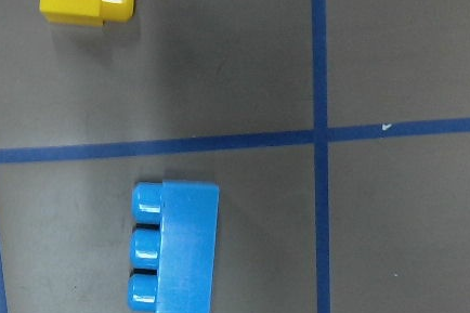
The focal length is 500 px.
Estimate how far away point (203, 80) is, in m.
0.348
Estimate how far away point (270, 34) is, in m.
0.345
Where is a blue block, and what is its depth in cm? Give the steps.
Position in the image: (175, 246)
Endpoints: (130, 250), (213, 254)
Size in pixels = √((213 − 130)² + (254 − 250)²) = 83 px
Actual size ≈ 5.7 cm
Distance from the camera = focal length × actual size / size in pixels = 500 × 5.7 / 83 = 34.3 cm
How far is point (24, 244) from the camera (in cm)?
36.5
